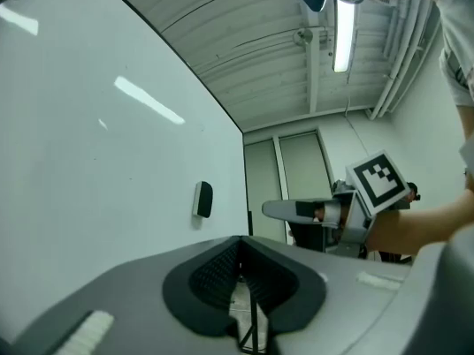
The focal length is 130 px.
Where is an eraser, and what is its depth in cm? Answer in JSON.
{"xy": [203, 200], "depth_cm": 38.7}
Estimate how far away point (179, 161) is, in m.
0.343
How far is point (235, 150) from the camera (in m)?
0.723
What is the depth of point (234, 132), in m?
0.755
